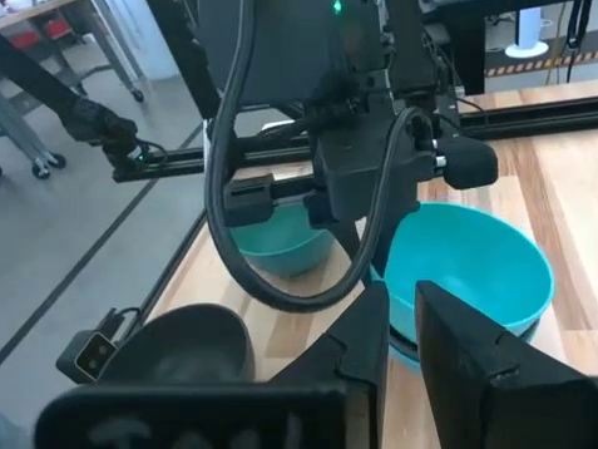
How far away from the viewer does the teal bowl at (293, 252) sit?
[a] 362.9 cm
[b] 92.7 cm
[c] 46.9 cm
[d] 183.4 cm
[c]
Lateral offset, tool tip to the teal bowl at (293, 252)?
[a] left by 8.9 cm
[b] right by 8.9 cm
[a]
